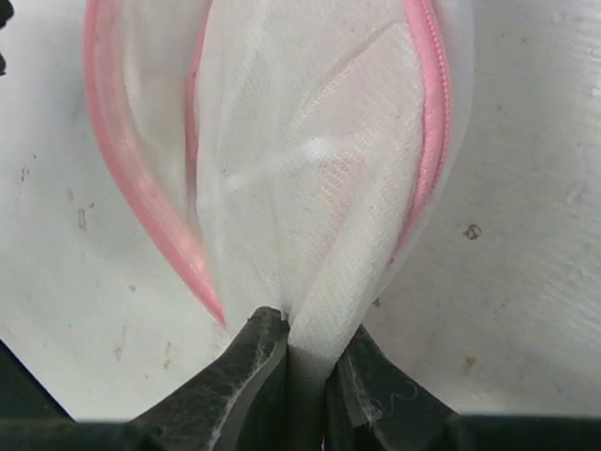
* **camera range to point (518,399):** 6.9 inches
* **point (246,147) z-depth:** 5.7 inches
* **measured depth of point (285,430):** 4.5 inches
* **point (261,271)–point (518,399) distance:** 3.7 inches
